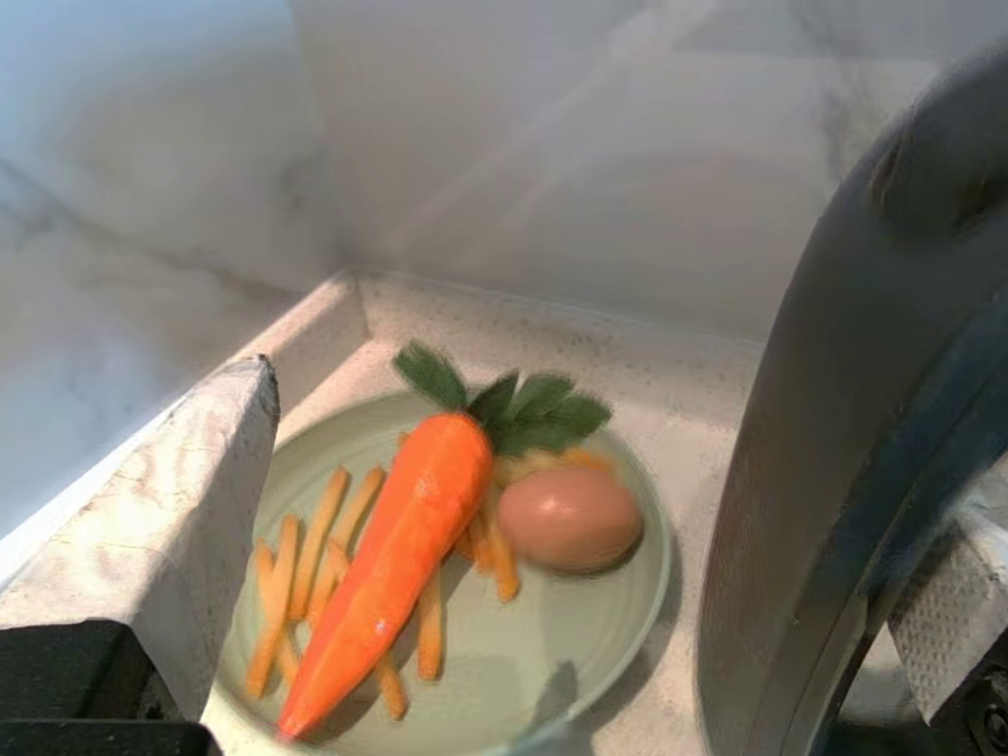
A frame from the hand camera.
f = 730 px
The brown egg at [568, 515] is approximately 0.06 metres in width.
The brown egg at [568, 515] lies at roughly 0.30 metres from the camera.
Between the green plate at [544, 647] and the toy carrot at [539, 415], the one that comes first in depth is the green plate.
